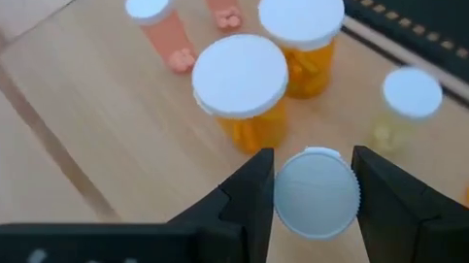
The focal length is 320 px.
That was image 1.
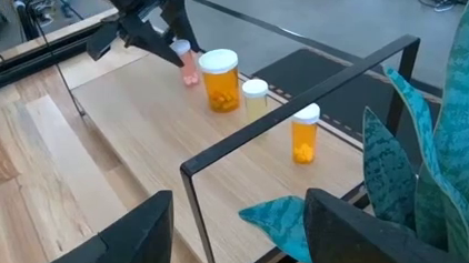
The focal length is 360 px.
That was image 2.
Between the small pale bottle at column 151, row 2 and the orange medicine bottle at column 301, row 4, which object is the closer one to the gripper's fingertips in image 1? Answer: The orange medicine bottle.
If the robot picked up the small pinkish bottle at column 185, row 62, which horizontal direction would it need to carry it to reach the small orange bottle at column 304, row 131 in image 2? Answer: Right.
